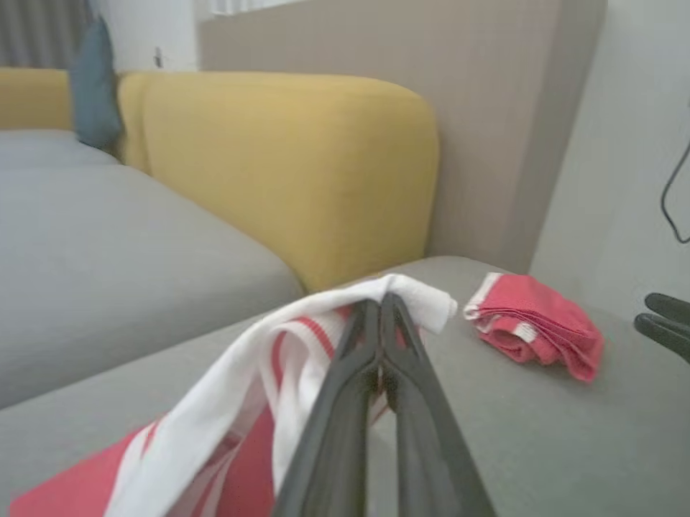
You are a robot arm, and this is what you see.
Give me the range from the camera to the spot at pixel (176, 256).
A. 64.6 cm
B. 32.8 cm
A
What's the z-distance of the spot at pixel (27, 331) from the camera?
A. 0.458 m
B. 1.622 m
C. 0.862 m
A
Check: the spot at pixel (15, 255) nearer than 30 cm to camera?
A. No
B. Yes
A
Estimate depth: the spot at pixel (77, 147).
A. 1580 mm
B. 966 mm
A
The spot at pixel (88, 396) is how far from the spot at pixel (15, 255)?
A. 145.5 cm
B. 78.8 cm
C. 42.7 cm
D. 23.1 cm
C
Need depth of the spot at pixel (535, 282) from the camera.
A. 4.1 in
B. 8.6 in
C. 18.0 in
C
